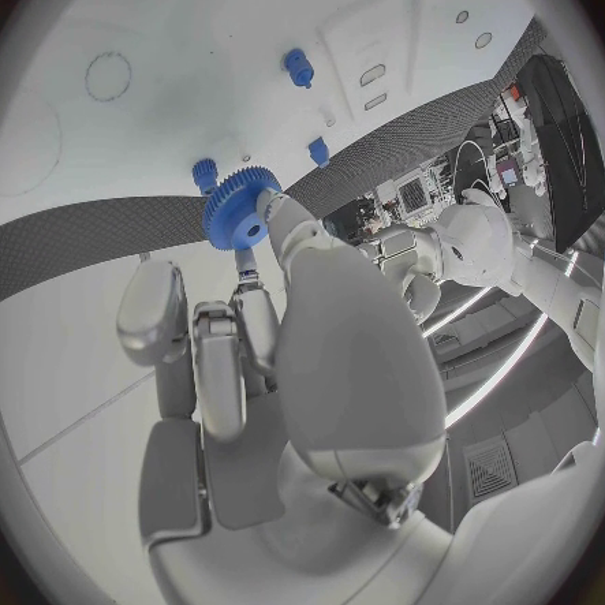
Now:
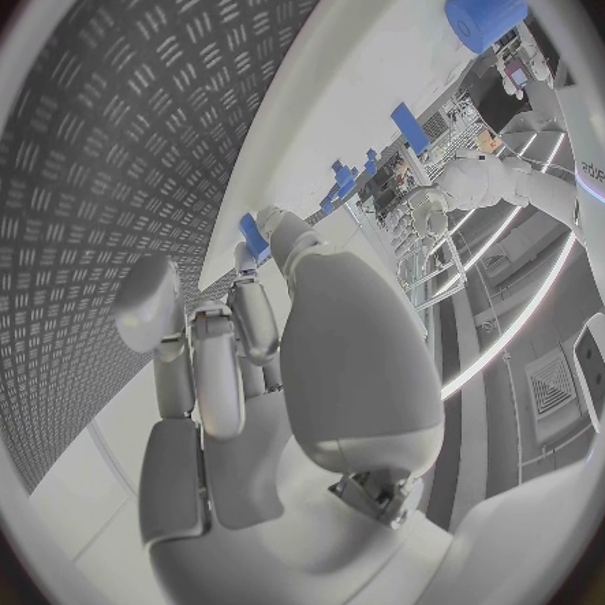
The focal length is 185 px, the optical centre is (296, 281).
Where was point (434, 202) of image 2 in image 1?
[423, 258]
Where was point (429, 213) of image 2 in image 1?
[411, 274]
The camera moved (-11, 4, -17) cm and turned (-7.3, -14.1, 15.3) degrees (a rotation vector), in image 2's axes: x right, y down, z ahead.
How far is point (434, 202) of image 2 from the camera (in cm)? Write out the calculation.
In image 1: (423, 258)
Lens distortion: too large to triangulate
Estimated depth ~ 35.8 cm
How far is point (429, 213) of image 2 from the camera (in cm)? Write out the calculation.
In image 1: (411, 274)
Lens distortion: too large to triangulate
Estimated depth ~ 37.1 cm
